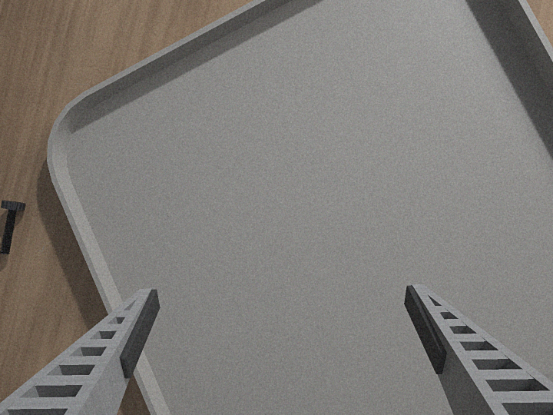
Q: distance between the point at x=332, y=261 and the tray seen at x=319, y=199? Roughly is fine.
4 cm

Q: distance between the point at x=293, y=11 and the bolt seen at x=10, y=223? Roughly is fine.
25 cm

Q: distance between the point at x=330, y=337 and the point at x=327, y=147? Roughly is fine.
12 cm

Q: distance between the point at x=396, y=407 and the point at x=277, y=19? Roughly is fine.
27 cm

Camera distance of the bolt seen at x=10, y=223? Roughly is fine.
28 cm

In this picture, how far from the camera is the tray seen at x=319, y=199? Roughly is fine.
26 cm

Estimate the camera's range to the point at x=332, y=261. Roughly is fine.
25 cm

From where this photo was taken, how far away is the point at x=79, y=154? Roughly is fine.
28 cm

